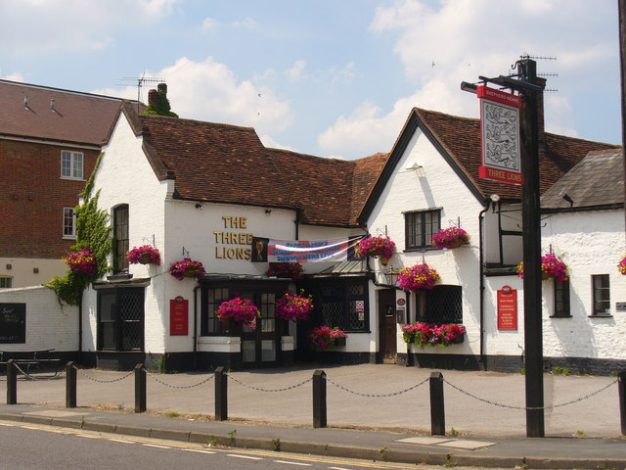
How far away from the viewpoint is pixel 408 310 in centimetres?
2666

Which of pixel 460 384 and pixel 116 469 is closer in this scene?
pixel 116 469

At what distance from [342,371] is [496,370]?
467 centimetres

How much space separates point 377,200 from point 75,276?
11.2m

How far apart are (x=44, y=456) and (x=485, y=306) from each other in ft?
49.9

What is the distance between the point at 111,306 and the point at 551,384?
49.9 ft

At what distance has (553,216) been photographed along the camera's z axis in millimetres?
23281

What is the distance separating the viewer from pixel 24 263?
3925cm

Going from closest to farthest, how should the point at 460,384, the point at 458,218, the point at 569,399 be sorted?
the point at 569,399, the point at 460,384, the point at 458,218

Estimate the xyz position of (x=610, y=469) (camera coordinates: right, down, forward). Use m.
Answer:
(3.60, 2.83, 10.45)

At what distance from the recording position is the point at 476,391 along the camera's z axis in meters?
20.0

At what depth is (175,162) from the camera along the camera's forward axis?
28531 mm

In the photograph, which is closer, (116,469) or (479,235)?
(116,469)

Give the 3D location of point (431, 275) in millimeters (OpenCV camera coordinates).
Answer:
(3534, 1207, 25688)

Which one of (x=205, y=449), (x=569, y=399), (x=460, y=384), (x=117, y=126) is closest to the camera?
(x=205, y=449)

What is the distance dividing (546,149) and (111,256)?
50.0 feet

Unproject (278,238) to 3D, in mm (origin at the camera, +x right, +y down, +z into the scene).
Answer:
(-1203, 119, 29922)

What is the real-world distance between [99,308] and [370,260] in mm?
9524

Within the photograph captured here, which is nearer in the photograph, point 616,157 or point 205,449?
point 205,449

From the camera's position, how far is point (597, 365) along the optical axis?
72.2ft

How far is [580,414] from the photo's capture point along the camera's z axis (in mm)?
15875

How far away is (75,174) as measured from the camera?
137 feet

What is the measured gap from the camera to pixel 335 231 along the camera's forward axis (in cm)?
3141
